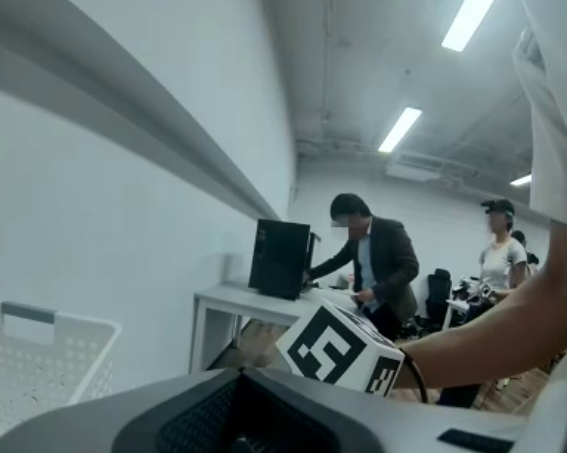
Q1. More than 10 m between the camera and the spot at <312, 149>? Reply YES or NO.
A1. NO

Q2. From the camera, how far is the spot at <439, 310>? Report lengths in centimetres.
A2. 342.4 cm

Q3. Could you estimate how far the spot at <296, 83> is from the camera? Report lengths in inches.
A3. 99.7 in

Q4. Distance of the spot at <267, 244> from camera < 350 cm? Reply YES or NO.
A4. YES

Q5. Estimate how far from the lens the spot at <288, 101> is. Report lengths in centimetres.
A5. 265.3 cm

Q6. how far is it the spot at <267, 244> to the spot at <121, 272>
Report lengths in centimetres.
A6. 93.4 cm

